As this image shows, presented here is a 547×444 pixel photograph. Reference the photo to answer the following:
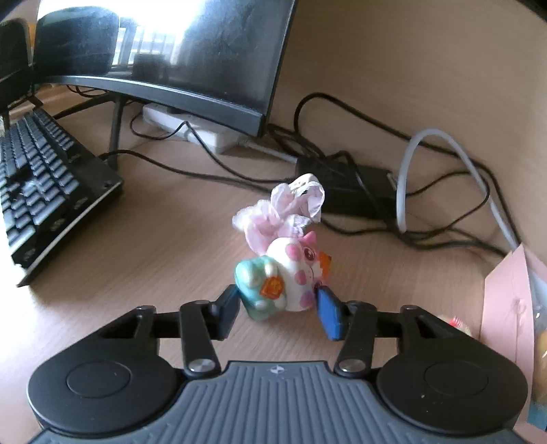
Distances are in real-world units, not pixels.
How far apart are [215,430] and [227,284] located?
142mm

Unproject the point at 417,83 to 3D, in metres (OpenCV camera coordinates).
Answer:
(0.144, -0.152, 0.193)

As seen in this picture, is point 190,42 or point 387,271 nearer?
point 190,42

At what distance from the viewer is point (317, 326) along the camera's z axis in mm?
164

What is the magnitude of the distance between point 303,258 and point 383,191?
5.66 inches

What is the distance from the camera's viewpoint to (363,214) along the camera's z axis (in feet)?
0.80

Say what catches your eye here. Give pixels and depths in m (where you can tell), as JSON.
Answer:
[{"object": "pink card", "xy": [509, 307]}, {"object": "white power strip", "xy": [213, 137], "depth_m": 0.289}, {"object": "crumpled pink-white wrapper", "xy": [283, 212], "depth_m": 0.179}, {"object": "curved monitor", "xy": [171, 51], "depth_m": 0.160}, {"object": "black adapter", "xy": [348, 191], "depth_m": 0.230}]

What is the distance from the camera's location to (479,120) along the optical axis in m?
0.17

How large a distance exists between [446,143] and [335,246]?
0.525ft

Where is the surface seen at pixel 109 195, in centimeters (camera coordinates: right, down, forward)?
(-13.6, -3.3, 18.1)

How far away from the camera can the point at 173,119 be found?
0.31 meters

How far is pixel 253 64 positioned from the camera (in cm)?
13.6

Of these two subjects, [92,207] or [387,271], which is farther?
[387,271]

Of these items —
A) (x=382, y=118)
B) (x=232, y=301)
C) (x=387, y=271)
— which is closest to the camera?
(x=232, y=301)

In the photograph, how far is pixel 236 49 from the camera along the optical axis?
136mm

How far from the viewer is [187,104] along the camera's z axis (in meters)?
0.17

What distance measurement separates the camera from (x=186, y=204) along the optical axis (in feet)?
0.75

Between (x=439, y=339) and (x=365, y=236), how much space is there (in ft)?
0.59
